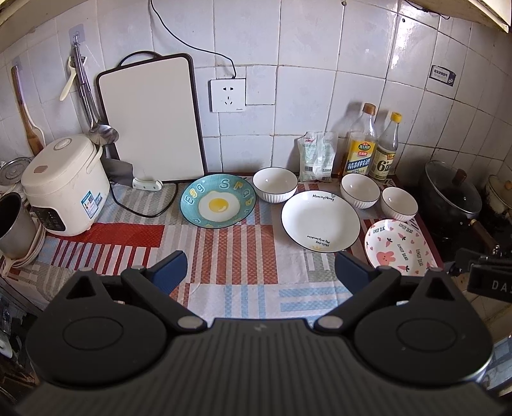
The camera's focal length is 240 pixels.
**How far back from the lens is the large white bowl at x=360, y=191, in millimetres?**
656 mm, roughly.

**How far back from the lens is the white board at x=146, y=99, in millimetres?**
528 mm, roughly.

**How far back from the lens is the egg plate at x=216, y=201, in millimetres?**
643 mm, roughly.

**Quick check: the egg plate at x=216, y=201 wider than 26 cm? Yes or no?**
No.

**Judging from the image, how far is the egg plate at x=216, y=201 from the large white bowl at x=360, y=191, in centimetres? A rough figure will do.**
Best guess: 41 cm.

